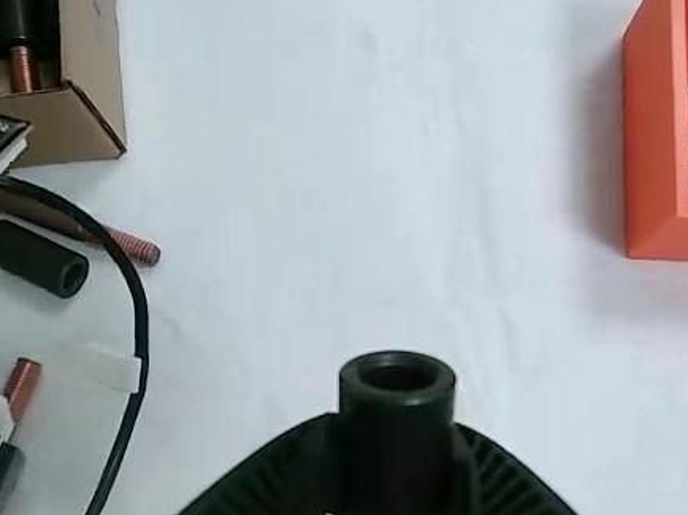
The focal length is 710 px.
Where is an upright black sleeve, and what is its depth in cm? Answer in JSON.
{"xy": [395, 412], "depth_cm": 12.4}
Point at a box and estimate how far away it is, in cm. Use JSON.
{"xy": [70, 111], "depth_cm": 25.5}
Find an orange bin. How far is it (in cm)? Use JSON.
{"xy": [657, 148], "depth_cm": 26.5}
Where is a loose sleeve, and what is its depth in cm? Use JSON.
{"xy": [34, 259], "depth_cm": 26.6}
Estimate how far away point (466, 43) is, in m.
0.306
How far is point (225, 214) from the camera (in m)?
0.288
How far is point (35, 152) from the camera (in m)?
0.279
